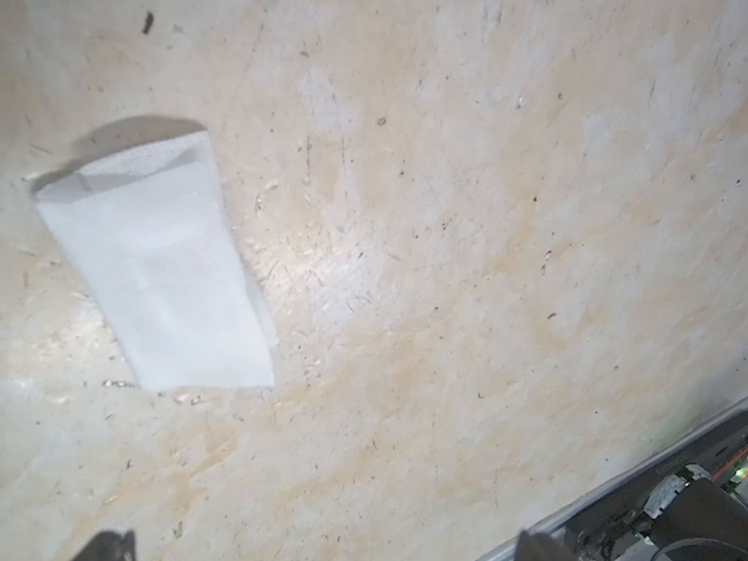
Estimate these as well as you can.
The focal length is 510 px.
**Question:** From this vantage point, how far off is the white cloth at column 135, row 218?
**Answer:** 138mm

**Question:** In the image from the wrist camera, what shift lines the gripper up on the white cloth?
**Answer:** left 46mm, up 35mm

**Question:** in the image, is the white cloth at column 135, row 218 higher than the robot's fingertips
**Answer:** yes

